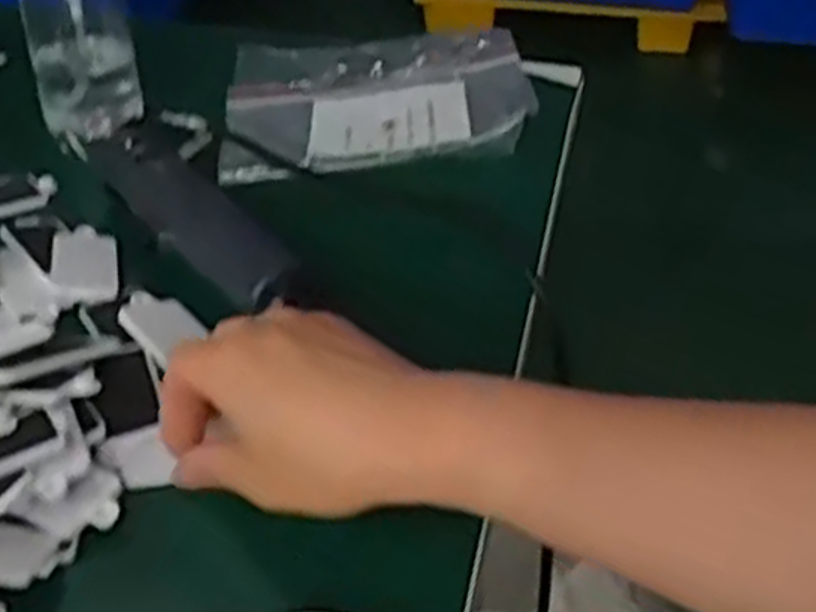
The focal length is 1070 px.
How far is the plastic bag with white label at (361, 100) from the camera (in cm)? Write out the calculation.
Edge pixels: (224, 115), (536, 94)
Physical size ~ 20.8 cm
Size in pixels = sqrt((536 - 224)**2 + (115 - 94)**2) = 313 px
Distance from the camera = focal length * physical size / size in pixels = 1070 * 20.8 / 313 = 71.1 cm
